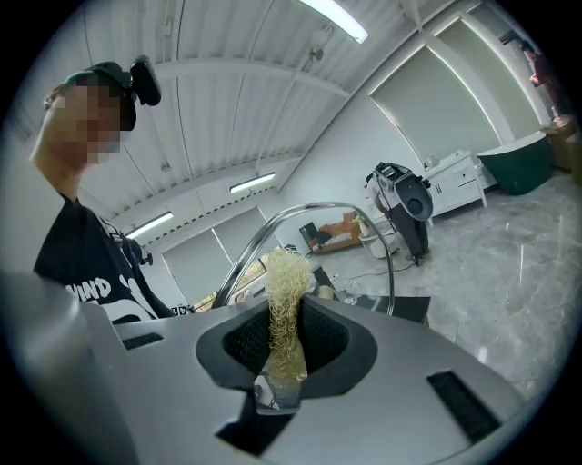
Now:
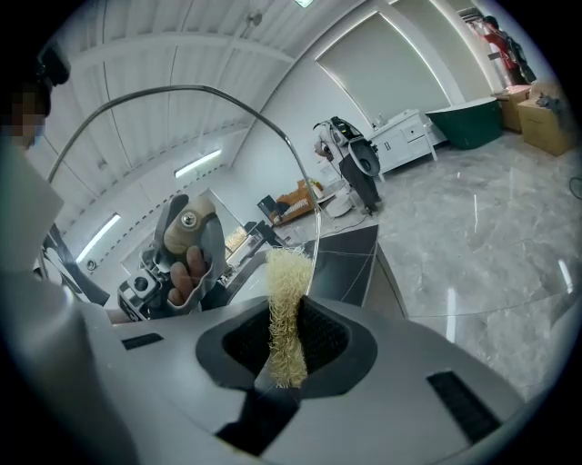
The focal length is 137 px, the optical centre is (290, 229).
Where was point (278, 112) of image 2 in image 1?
[332, 144]
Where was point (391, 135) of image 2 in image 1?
[442, 178]
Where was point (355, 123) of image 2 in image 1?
[405, 163]
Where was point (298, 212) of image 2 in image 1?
[340, 245]
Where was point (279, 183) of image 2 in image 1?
[324, 212]
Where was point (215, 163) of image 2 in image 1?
[267, 184]
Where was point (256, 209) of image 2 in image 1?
[298, 233]
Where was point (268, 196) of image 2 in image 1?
[311, 223]
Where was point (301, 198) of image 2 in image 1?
[345, 231]
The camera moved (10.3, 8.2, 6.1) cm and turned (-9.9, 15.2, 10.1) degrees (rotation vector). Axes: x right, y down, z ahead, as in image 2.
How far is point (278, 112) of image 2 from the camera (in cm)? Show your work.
Same point in image 1: (332, 144)
Lens distortion: too large to triangulate
Estimated depth ≈ 251.0 cm
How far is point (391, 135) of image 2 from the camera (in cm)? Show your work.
Same point in image 1: (442, 178)
Lens distortion: too large to triangulate
Estimated depth ≈ 149.9 cm
